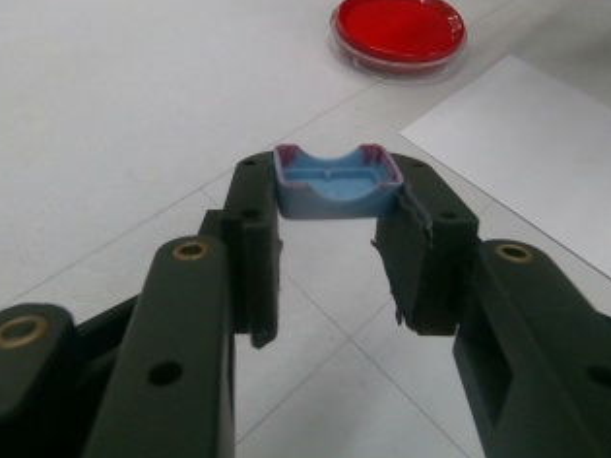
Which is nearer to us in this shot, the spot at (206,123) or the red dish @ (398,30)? spot at (206,123)
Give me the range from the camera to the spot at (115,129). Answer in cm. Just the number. 20.6
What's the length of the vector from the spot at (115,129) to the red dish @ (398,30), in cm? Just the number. 16.8
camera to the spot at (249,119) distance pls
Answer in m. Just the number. 0.214
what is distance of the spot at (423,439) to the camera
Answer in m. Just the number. 0.132
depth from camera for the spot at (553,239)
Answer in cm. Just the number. 17.9
